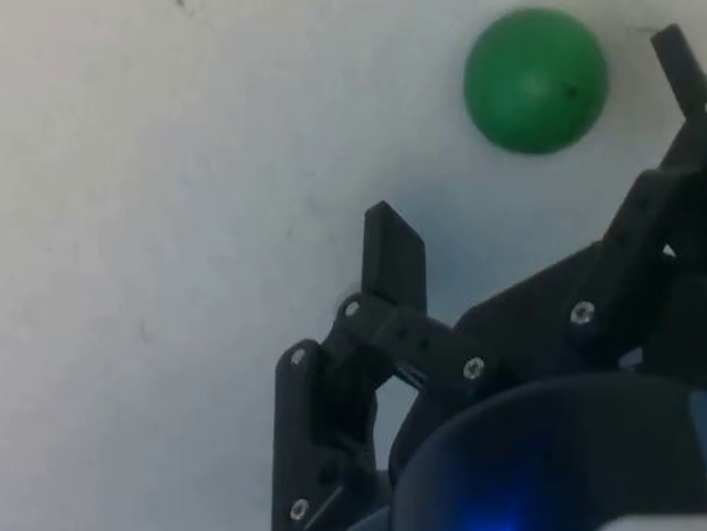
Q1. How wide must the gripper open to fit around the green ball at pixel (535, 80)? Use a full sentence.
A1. From the image, the width of the green ball at pixel (535, 80) is estimated at 4.3cm.

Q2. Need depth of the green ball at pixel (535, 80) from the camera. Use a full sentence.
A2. The green ball at pixel (535, 80) sits 25.4cm from the camera.

